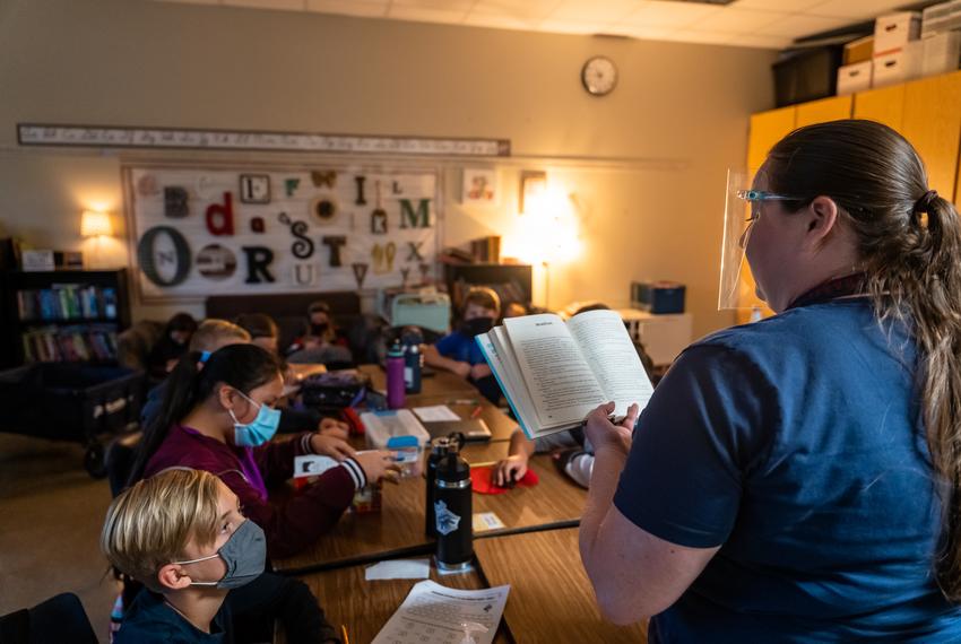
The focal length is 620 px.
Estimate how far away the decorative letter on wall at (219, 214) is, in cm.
506.2
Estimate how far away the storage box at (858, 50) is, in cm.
499.6
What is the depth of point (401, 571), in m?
1.329
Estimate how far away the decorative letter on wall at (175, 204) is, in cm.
495.3
